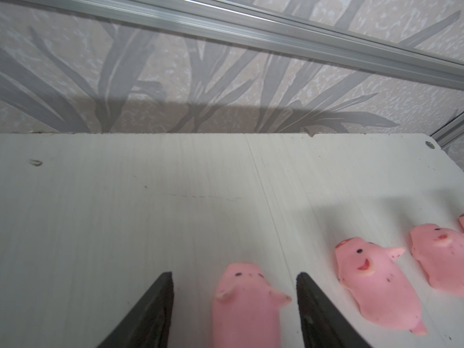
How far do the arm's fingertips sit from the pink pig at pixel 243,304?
1.3 cm

